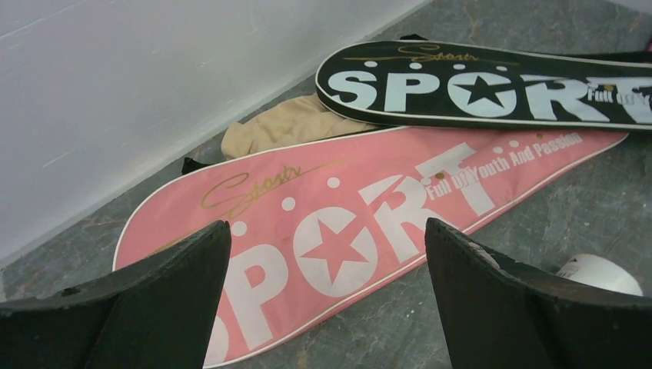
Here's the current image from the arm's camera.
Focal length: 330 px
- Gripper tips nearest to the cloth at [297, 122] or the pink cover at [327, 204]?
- the pink cover
